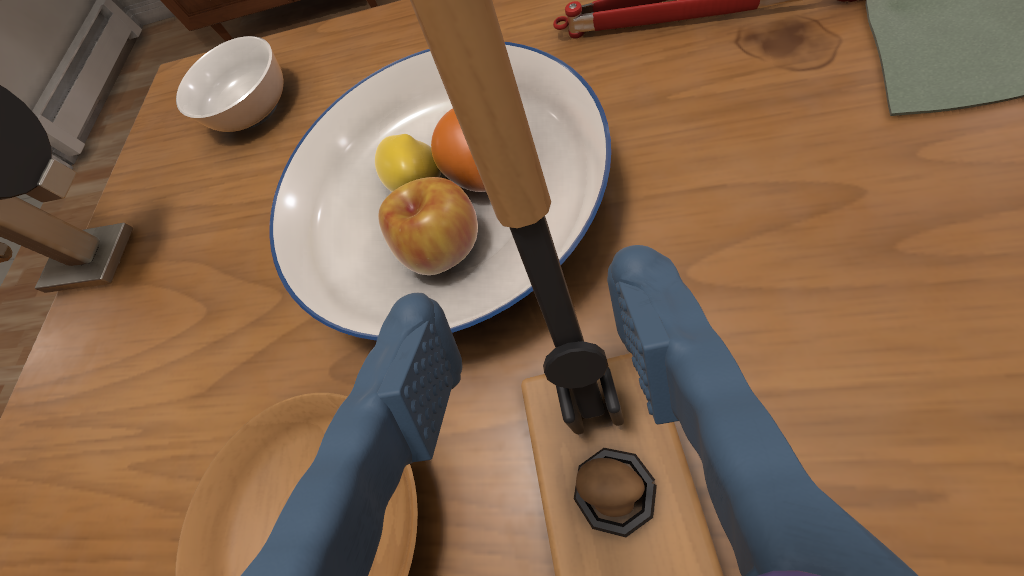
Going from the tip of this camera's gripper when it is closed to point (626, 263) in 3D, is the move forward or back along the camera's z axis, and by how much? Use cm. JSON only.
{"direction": "back", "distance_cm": 1.8}

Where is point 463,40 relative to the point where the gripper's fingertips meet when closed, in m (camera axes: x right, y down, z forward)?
(-0.019, -0.077, -0.002)

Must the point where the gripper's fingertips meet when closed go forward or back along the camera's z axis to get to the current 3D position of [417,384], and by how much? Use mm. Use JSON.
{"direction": "back", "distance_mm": 25}

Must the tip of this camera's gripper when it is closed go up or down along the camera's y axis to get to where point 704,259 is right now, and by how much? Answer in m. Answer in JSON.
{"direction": "up", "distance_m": 0.029}

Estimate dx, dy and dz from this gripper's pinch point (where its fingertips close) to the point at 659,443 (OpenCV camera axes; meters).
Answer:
(0.083, 0.084, 0.150)

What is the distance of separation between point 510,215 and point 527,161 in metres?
0.021

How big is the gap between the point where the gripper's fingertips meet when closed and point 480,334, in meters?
0.235

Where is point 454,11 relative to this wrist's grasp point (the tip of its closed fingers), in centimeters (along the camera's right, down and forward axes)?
(-2.1, -8.3, -0.7)

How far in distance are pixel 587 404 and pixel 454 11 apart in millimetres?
203

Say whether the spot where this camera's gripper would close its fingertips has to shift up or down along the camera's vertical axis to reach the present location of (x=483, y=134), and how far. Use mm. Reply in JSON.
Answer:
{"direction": "up", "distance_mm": 57}

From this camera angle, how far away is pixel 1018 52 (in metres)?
0.351

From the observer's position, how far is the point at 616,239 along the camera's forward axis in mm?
372

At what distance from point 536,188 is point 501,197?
0.042 ft

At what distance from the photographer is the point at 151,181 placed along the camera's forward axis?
55.7 cm

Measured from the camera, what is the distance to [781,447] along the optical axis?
6.8 cm

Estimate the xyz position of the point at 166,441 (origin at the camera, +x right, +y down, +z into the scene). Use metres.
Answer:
(-0.289, 0.128, 0.399)

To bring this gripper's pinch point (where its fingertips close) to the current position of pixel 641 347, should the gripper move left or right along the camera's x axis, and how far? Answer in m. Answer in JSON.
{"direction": "right", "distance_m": 0.021}

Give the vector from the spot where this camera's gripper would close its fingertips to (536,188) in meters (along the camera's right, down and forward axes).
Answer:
(0.003, -0.044, 0.035)

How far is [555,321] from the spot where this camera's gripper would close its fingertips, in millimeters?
83

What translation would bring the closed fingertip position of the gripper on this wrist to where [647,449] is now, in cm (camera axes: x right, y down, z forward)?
(7.6, 8.8, 15.0)
